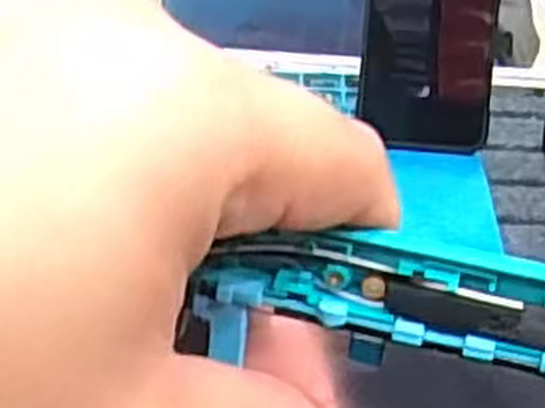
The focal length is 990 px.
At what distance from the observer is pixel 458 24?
23.34 inches

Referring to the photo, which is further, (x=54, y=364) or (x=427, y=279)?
(x=427, y=279)

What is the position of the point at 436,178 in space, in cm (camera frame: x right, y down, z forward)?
(9.8, -1.5, 58.4)

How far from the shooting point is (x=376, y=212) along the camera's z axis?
193 mm

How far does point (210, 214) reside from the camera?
0.161 m

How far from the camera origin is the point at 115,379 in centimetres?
15.9

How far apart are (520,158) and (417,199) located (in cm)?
8.7

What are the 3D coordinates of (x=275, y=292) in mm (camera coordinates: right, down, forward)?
(1, 18, 203)

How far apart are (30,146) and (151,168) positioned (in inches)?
0.69

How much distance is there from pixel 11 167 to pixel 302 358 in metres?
0.094

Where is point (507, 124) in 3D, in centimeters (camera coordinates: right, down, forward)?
(15.4, -5.2, 63.9)

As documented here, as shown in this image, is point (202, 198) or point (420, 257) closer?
point (202, 198)

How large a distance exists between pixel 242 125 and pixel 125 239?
1.06 inches

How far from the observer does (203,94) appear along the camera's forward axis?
0.156 meters

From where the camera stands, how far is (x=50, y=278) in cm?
14.4

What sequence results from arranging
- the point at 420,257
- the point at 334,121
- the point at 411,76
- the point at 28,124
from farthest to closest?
the point at 411,76, the point at 420,257, the point at 334,121, the point at 28,124

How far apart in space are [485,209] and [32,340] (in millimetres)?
450

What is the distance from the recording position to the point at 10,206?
0.143m

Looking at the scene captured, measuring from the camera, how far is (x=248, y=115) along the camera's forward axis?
0.530ft

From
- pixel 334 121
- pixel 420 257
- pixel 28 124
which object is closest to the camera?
pixel 28 124

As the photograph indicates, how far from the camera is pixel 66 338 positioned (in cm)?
14.9

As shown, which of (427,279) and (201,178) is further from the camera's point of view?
(427,279)
